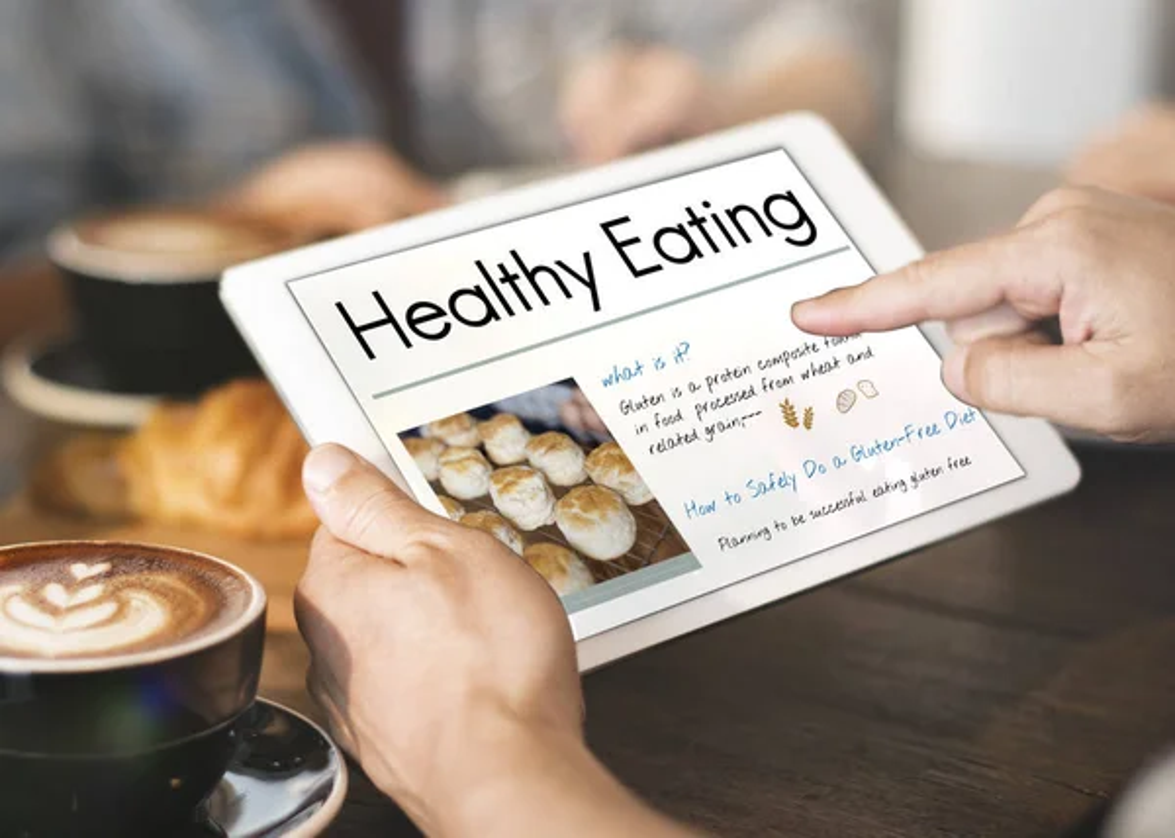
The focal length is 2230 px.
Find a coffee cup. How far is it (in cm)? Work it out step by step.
Position in the image: (159, 294)
Opposite edges: (57, 230), (255, 363)
Size in pixels = √((255 − 57)² + (363 − 230)²) = 239 px
Actual size ≈ 10.8 cm
Distance from the camera = focal length × actual size / size in pixels = 2230 × 10.8 / 239 = 100.8 cm
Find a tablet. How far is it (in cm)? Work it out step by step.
Position in the image: (651, 380)
Opposite edges: (228, 304), (1074, 463)
Size in pixels = √((1074 − 228)² + (463 − 304)²) = 861 px
Actual size ≈ 29.0 cm
Distance from the camera = focal length × actual size / size in pixels = 2230 × 29.0 / 861 = 75.1 cm
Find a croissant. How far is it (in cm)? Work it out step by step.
Position in the image: (190, 468)
Opposite edges: (34, 476), (304, 457)
Size in pixels = √((304 − 34)² + (476 − 457)²) = 271 px
Actual size ≈ 11.3 cm
Distance from the camera = focal length × actual size / size in pixels = 2230 × 11.3 / 271 = 93.0 cm
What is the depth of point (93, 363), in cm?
103.6
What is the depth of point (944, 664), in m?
0.800
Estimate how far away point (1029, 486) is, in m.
0.791
